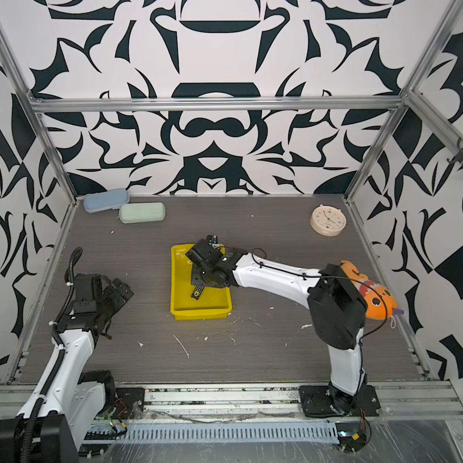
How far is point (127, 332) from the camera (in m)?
0.89
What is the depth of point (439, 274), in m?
0.82
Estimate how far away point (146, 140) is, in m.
1.09
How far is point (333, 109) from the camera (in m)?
0.99
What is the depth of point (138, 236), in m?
1.12
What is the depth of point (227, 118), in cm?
101.9
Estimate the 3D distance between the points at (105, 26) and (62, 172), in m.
0.57
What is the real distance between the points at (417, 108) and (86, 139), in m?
1.07
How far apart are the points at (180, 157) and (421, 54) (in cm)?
81.1
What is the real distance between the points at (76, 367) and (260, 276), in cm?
38.3
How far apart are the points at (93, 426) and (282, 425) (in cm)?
47.1
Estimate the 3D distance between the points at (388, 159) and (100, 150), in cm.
105.4
